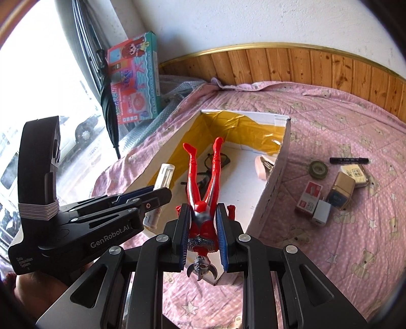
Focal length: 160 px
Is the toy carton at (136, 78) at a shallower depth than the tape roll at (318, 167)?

No

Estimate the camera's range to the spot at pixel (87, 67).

64.6 cm

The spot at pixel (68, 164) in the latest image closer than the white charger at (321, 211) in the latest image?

No

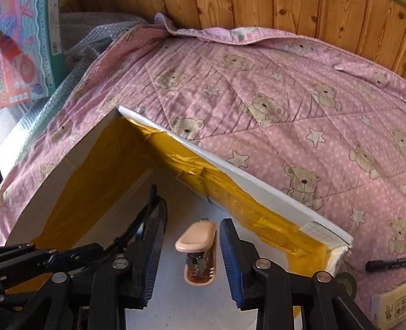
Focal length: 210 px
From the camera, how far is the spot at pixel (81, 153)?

17.4 cm

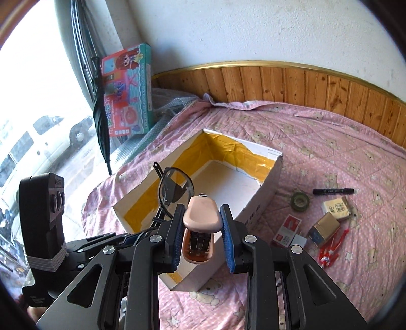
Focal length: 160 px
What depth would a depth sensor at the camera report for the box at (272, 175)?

26.8 cm

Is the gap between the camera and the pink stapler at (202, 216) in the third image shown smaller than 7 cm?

No

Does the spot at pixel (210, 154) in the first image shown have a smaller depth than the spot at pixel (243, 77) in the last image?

Yes

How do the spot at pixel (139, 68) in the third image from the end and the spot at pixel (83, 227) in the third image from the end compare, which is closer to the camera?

The spot at pixel (83, 227) in the third image from the end

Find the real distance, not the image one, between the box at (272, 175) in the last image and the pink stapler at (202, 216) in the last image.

21.1 cm

